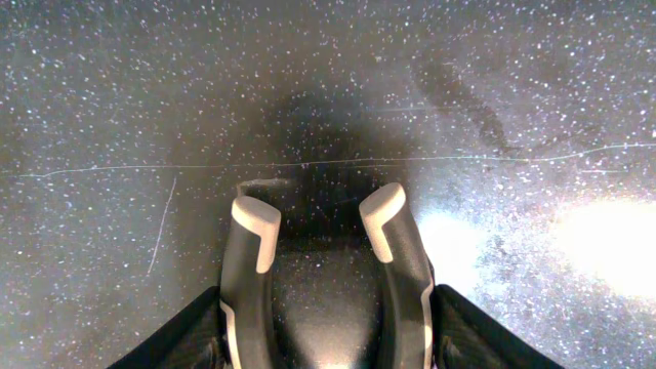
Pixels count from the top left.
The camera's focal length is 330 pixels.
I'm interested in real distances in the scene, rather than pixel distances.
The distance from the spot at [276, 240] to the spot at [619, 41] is 4.3 inches.
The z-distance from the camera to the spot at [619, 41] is 3.5 inches.
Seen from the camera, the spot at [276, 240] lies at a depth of 3.7 inches.
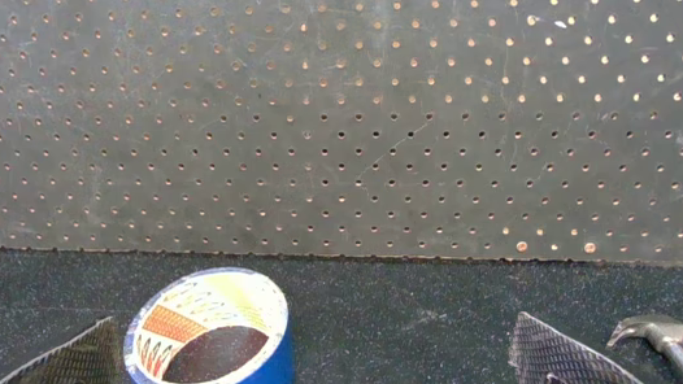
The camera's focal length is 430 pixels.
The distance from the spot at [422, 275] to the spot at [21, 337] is 11.7 inches.
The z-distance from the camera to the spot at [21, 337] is 11.2 inches.
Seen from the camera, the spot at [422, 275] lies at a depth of 13.3 inches.
